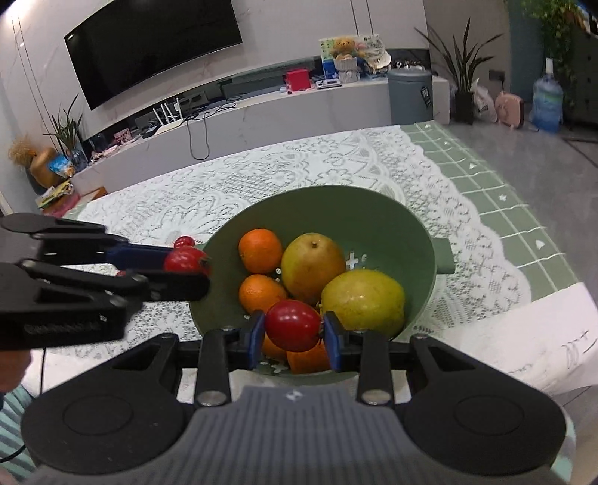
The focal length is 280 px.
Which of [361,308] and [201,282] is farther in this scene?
[361,308]

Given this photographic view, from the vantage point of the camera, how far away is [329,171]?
46.4 centimetres

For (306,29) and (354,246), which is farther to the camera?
(306,29)

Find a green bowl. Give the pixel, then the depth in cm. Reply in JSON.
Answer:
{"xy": [373, 209], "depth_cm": 26.0}

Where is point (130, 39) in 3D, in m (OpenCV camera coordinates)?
(-1.046, -1.350, 1.164)

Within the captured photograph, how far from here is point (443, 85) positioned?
128.3cm

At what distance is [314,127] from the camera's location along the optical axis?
153.7 cm

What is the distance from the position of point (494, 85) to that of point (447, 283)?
224.2cm

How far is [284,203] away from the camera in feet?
0.94

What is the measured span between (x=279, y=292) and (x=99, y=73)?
2.10m

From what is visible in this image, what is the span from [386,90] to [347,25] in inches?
20.51

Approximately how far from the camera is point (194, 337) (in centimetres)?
27.7

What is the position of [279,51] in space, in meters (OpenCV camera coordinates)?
(-0.097, -1.248, 1.427)

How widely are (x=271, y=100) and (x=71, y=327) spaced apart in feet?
5.29

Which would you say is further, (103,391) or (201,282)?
(201,282)

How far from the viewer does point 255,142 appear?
62.98 inches

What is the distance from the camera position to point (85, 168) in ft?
5.46

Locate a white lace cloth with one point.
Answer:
[299,172]

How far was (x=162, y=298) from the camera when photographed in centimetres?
13.7
